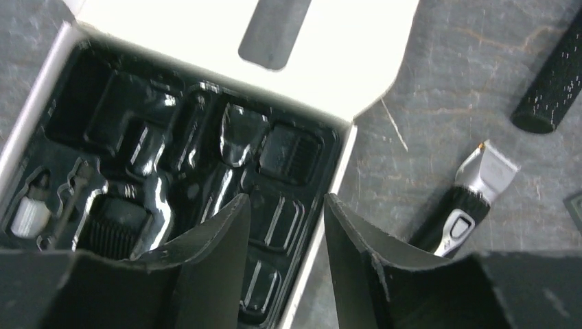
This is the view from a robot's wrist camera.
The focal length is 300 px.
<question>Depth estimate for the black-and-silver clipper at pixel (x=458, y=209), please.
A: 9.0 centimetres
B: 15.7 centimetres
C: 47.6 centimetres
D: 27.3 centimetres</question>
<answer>D: 27.3 centimetres</answer>
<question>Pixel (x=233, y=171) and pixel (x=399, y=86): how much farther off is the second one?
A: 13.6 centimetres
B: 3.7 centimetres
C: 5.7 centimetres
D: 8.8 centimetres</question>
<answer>C: 5.7 centimetres</answer>
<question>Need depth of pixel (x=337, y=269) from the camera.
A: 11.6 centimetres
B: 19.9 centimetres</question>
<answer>A: 11.6 centimetres</answer>
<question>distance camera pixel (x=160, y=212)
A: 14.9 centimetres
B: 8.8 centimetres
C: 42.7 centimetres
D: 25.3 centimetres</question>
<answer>D: 25.3 centimetres</answer>
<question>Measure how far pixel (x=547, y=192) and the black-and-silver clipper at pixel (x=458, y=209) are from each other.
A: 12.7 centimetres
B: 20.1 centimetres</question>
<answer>A: 12.7 centimetres</answer>
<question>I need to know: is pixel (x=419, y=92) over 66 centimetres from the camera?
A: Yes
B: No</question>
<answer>B: No</answer>
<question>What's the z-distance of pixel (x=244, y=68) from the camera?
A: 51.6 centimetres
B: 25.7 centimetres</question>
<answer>B: 25.7 centimetres</answer>
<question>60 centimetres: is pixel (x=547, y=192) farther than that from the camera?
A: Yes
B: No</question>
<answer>B: No</answer>
